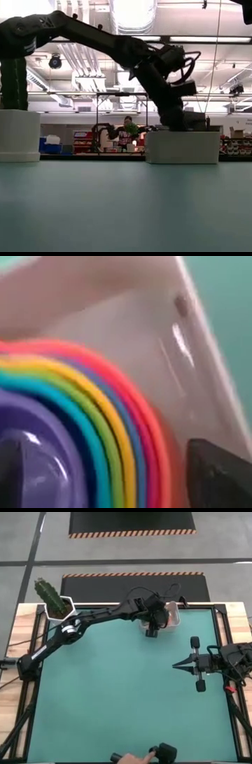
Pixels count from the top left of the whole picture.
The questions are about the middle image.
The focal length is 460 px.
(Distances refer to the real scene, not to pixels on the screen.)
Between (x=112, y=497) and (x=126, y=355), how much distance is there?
8.9 cm

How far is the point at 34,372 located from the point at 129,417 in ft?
0.080

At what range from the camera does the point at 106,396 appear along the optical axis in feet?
0.345

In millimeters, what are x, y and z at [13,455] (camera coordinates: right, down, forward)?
(-23, 15, 93)

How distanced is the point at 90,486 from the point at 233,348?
96mm

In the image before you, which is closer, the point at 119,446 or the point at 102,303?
the point at 119,446

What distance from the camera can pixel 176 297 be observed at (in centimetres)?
17.9

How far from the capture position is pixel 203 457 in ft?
0.320

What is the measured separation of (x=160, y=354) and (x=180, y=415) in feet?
0.081

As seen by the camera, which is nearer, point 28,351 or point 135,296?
point 28,351

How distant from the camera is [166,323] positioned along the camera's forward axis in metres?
0.180

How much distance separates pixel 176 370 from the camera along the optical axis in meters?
0.176

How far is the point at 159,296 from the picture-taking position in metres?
0.182

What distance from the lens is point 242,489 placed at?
0.082 meters

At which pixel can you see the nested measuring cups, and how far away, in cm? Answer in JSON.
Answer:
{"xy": [94, 425], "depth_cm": 10.3}

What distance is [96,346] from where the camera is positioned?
0.609ft

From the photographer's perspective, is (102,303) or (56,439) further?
(102,303)

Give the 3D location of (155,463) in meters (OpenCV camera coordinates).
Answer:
(0.006, 0.019, 0.107)
